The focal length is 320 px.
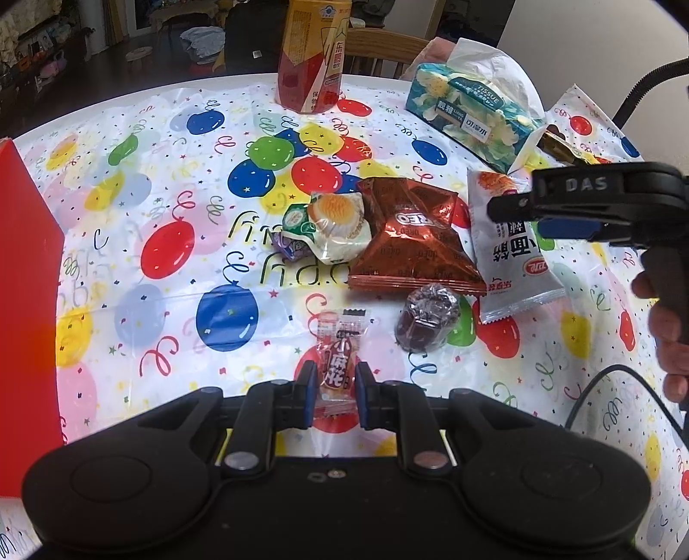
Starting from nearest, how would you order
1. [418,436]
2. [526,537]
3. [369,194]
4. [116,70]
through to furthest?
[526,537]
[418,436]
[369,194]
[116,70]

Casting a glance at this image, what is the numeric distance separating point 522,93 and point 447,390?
32.5 cm

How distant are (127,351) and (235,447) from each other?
0.139 metres

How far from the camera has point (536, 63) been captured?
62.2cm

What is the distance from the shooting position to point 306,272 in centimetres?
20.6

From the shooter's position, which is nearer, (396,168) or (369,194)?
(369,194)

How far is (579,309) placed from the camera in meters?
0.229

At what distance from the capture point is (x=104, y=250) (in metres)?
0.190

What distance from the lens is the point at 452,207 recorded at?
0.222m

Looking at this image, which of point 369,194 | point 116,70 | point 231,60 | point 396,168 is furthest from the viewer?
point 116,70

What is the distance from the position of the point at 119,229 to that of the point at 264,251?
120 millimetres

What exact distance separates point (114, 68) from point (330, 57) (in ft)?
10.705

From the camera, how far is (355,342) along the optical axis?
0.159 meters

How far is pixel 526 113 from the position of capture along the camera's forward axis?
27.3 cm

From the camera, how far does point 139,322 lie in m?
0.169

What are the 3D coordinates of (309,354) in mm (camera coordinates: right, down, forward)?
(-17, 34, 180)

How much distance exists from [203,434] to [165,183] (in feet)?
0.758

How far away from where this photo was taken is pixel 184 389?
155 mm

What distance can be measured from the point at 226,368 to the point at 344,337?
6.8 centimetres

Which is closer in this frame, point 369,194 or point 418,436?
point 418,436

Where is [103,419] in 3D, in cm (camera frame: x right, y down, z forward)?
(-13.3, 7.1, 13.6)

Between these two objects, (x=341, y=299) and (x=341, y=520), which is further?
(x=341, y=299)

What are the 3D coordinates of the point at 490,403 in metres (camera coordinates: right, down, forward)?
(0.045, 0.033, 0.085)
